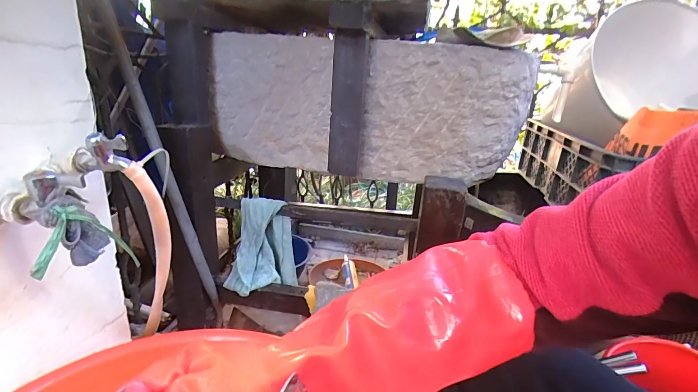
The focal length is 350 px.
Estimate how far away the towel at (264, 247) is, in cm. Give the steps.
Edge pixels: (247, 198), (247, 296)
Actual size ≈ 25.5 cm
Size in the image = 296 - 198 = 98 px
Distance = focal length × actual size / size in the image = 350 × 25.5 / 98 = 91.1 cm
